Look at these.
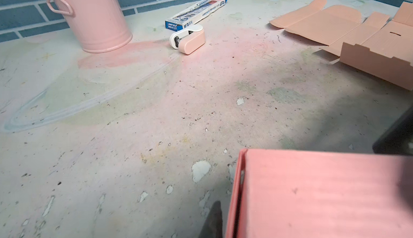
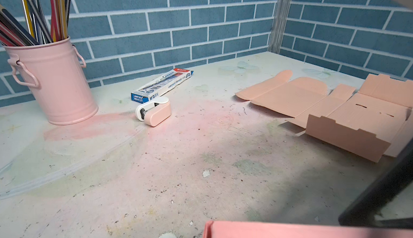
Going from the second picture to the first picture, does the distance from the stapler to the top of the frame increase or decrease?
decrease

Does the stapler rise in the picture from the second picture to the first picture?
yes

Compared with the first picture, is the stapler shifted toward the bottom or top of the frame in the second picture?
bottom

